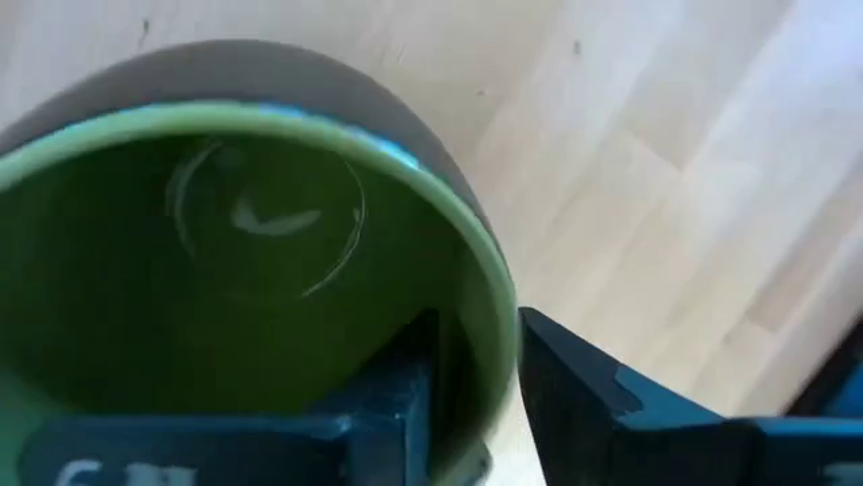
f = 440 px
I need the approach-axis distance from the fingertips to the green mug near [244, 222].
Still 5 cm.
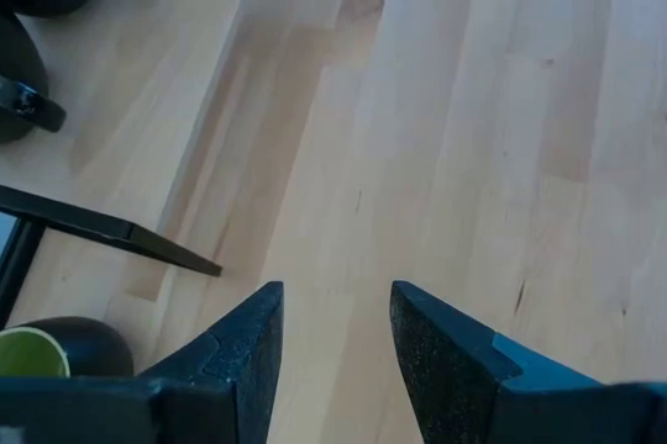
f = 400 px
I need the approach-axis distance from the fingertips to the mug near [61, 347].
Still 14 cm.
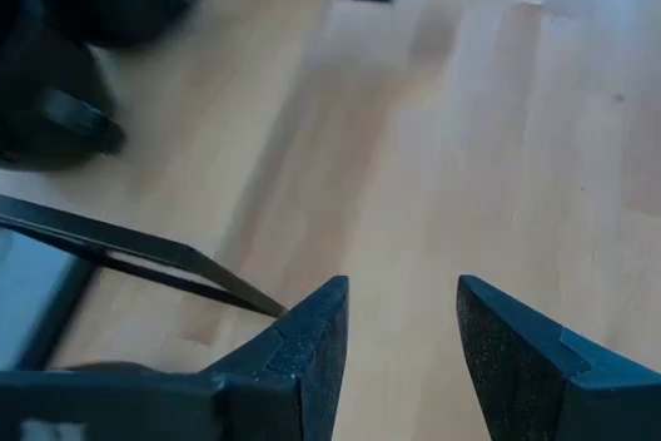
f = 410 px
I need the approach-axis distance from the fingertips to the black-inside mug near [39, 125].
Still 13 cm.
